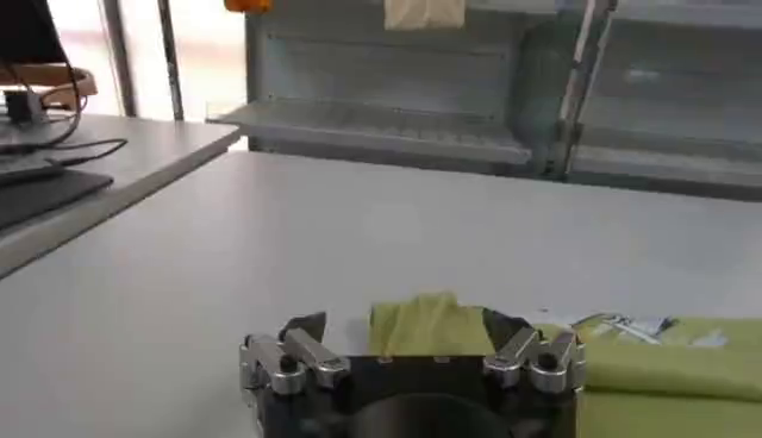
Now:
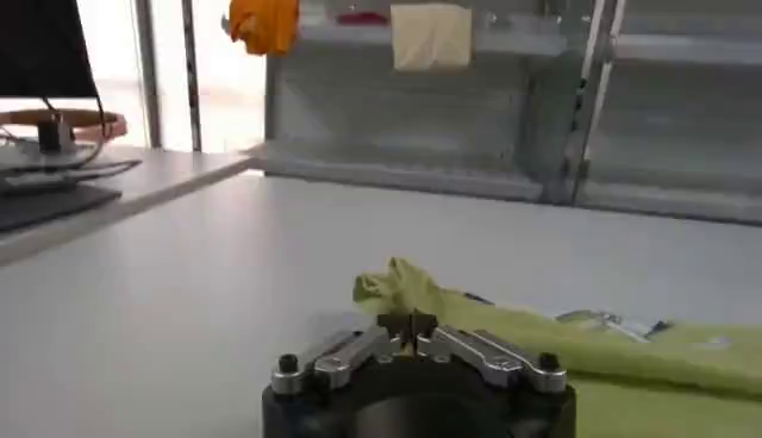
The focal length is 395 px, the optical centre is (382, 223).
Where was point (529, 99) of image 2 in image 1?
[521, 58]
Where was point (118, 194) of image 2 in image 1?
[110, 181]
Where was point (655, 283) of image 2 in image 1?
[652, 271]
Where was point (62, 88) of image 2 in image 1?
[26, 51]
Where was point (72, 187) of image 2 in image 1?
[59, 173]
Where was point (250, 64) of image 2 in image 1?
[227, 17]
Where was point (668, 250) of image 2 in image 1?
[662, 231]
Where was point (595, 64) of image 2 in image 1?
[595, 24]
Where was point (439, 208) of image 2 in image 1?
[440, 188]
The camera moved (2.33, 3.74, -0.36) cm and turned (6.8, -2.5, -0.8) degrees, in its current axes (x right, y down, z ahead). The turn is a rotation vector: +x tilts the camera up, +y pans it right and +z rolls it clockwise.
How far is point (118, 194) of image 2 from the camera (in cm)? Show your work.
In image 1: (110, 181)
Lens distortion: small
Corrected for the turn = (110, 181) rotated by (-6.8, 2.5, 0.8) degrees = (136, 225)
Disparity in y = 225 − 194 = 31 px
Pixels from centre = 225 − 223 = 2 px
Depth = (focal length × move down − pixels from centre × move ahead) / disparity = (395 × 3.74 − 2 × (-0.36)) / 31 = (1477.3 − (-0.72)) / 31 = 1478.02 / 31 = 47.7 cm
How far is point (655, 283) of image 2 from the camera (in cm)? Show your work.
In image 1: (652, 271)
Lens distortion: small
Corrected for the turn = (652, 271) rotated by (-6.8, 2.5, 0.8) degrees = (684, 326)
Disparity in y = 326 − 283 = 43 px
Pixels from centre = 326 − 223 = 103 px
Depth = (focal length × move down − pixels from centre × move ahead) / disparity = (395 × 3.74 − 103 × (-0.36)) / 43 = (1477.3 − (-37.08)) / 43 = 1514.38 / 43 = 35.2 cm
